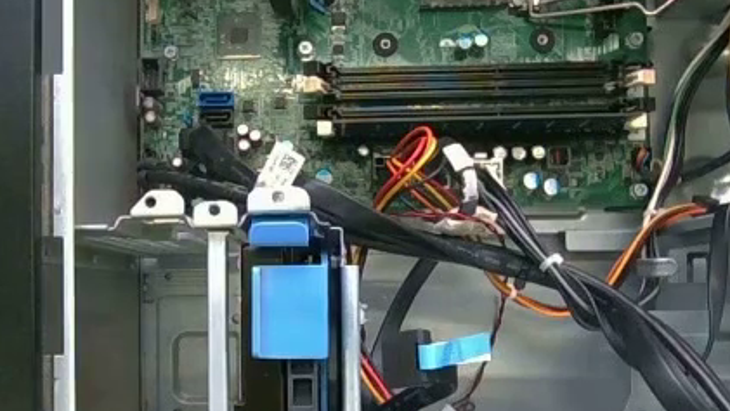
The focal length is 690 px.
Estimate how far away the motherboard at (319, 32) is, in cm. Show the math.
Actual size ≈ 24.3 cm
Edge pixels: (143, 32), (647, 32)
Size in pixels = 647 − 143 = 504 px
Depth = focal length × actual size / size in pixels = 690 × 24.3 / 504 = 33.3 cm
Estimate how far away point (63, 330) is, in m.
0.18
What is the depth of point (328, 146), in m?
0.33
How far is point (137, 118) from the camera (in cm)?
33.6
